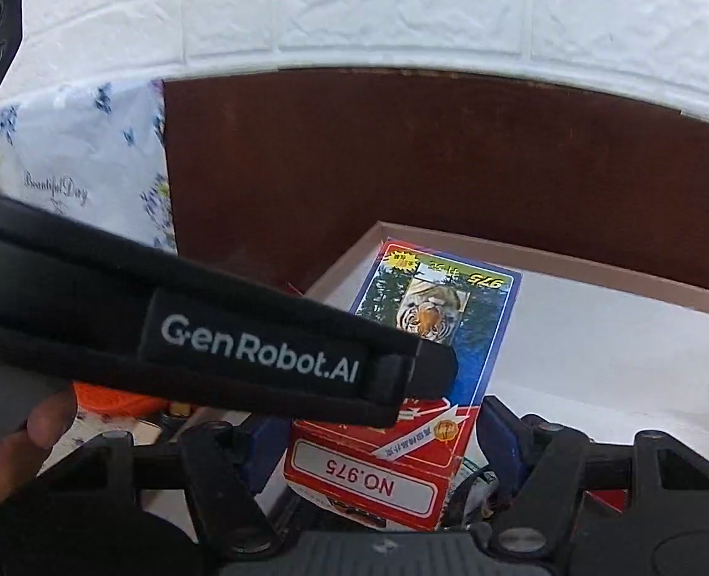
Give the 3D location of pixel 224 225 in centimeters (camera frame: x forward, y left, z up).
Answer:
(39.9, 11.6, 5.5)

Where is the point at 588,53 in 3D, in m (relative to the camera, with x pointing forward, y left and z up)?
(0.252, -0.152, 0.157)

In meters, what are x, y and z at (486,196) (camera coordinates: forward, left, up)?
(0.288, -0.085, 0.060)

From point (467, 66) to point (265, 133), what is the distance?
0.158m

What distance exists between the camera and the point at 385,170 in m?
0.311

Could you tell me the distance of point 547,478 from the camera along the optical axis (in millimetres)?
70

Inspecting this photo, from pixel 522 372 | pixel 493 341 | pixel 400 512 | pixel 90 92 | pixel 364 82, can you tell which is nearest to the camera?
pixel 400 512

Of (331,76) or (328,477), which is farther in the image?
(331,76)

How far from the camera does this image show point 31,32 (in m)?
0.431

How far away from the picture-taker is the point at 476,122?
10.59 inches

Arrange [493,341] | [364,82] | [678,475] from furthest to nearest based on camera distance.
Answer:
[364,82] → [493,341] → [678,475]

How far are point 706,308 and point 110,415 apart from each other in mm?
412

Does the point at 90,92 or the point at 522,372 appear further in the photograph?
the point at 90,92

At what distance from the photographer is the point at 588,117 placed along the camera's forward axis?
237mm

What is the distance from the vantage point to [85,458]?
0.074 m

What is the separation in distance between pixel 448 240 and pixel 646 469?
0.784 ft

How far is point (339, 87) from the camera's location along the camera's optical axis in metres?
0.297

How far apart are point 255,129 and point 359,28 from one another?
11.1 centimetres

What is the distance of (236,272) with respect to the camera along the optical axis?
420mm

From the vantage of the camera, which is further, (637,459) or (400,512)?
(400,512)

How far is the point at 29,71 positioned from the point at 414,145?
0.548m

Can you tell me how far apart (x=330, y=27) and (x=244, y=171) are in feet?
0.438

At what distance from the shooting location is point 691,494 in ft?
0.182
